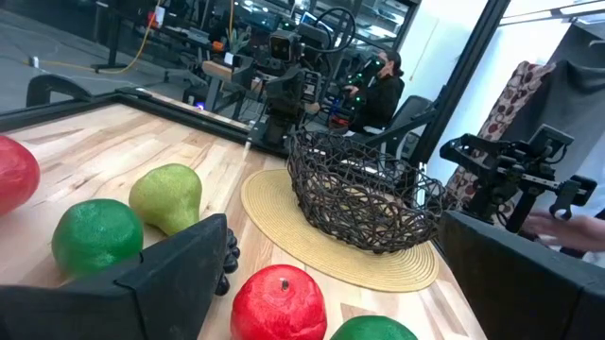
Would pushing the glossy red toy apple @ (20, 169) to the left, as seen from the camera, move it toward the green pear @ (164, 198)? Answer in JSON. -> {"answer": "no"}
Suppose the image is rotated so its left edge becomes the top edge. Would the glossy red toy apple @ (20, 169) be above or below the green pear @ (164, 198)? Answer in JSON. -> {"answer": "above"}
